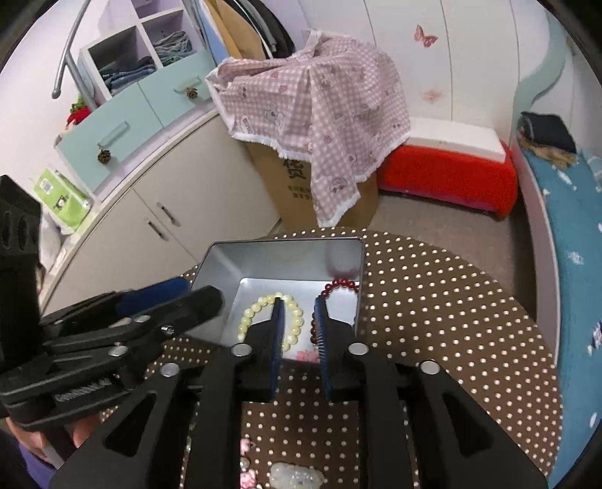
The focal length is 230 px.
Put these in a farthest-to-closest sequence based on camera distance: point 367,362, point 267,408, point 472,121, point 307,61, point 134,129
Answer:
1. point 472,121
2. point 307,61
3. point 134,129
4. point 267,408
5. point 367,362

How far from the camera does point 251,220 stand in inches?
44.45

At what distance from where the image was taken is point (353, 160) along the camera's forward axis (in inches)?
29.85

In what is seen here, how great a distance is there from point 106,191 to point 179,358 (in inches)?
29.10

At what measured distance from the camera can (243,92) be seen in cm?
67.5

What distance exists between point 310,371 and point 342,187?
2.139 ft

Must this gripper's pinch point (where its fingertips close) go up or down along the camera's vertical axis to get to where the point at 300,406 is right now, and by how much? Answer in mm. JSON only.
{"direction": "down", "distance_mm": 91}

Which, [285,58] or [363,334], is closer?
[363,334]

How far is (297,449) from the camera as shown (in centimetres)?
13.6

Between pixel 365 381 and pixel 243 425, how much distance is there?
0.166 m

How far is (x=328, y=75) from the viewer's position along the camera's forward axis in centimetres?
55.8

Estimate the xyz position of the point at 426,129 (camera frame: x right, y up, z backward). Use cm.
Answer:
(65.0, 60.7, -92.1)

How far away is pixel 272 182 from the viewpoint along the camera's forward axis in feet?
3.485

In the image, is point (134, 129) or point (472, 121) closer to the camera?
point (134, 129)

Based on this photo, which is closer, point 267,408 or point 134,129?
point 267,408

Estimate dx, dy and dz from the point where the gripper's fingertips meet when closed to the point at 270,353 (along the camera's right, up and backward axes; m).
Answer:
(-0.011, -0.001, 0.050)

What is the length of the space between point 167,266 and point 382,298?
817 mm

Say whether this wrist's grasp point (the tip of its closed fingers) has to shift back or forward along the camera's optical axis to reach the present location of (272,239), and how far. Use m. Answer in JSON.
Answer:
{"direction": "forward", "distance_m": 0.061}

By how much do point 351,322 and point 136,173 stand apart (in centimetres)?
78.6

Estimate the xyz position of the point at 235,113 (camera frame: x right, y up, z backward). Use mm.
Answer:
(-236, 530, -764)

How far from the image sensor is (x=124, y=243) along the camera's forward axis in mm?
622

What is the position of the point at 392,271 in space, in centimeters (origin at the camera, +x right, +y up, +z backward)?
(9.3, -2.0, -21.3)

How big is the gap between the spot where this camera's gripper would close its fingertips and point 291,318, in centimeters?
8.6

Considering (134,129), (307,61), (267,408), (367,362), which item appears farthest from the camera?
(307,61)

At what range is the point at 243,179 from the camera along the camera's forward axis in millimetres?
1002

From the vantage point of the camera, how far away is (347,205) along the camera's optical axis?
772 millimetres

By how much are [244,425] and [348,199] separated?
0.725m
